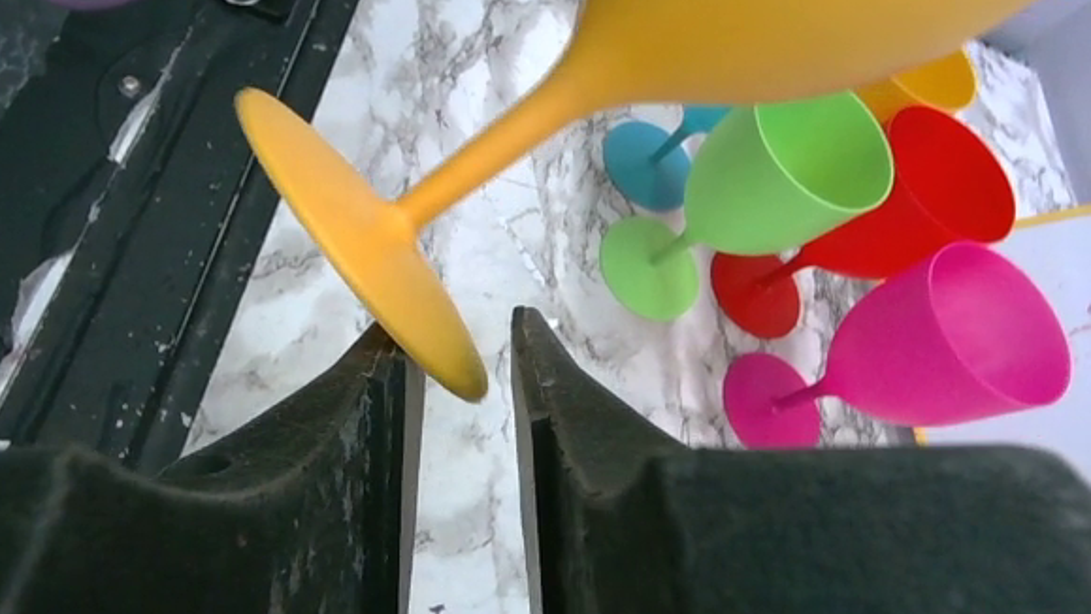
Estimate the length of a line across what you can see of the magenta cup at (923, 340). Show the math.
Actual size: about 18.1 cm
Endpoints: (725, 385), (1052, 312)
Apparent size = sqrt((1052 - 725)^2 + (385 - 312)^2) = 335 px
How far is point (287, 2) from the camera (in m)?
0.48
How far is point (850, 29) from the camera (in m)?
0.12
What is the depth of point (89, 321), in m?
0.36
